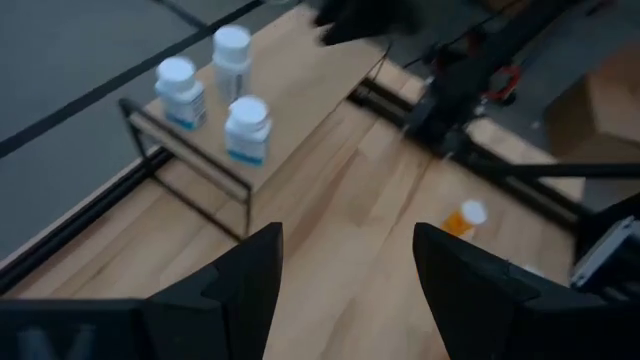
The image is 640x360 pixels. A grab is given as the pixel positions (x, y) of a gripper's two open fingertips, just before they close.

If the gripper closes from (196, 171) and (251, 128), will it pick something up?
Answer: No

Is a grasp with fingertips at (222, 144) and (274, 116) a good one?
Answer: Yes

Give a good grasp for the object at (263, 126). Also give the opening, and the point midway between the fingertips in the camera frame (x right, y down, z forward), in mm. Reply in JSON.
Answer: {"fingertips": [[218, 123], [277, 133]], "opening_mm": 69, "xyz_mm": [-86, -64, 380]}

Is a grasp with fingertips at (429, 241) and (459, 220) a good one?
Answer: No

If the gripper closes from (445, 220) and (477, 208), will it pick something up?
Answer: Yes

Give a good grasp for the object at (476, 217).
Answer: [[453, 205], [476, 232]]

